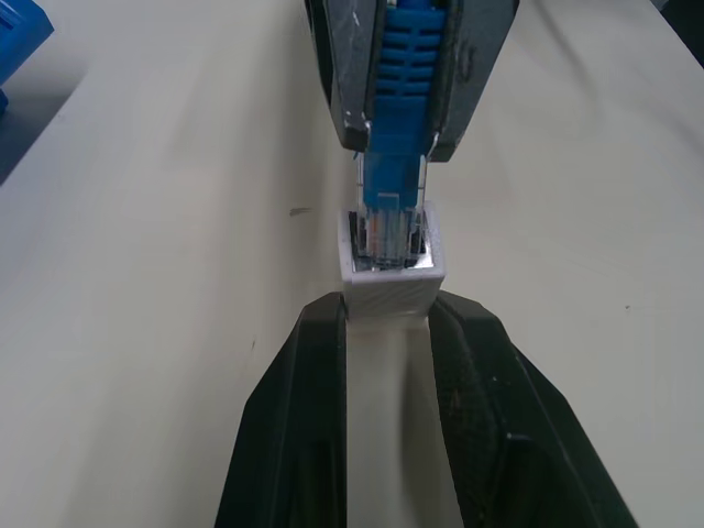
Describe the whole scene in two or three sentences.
Two dark gripper fingers reach in from the bottom of the view on either side of a small white block with an opening in its top. Above it, another pair of dark jaws holds a blue plug with a clear tip at the opening. The surface behind them is pale and mostly bare, with part of a blue object at the upper left.
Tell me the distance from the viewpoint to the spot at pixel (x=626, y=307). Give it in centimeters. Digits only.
11.8
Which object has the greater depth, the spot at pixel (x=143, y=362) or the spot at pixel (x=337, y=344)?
spot at pixel (x=143, y=362)
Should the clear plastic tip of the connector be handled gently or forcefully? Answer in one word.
Gently
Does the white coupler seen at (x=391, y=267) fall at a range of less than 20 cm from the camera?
yes
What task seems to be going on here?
A blue cable's clear-tipped plug is being inserted into, or pulled out of, a small white socket held by the gripper.
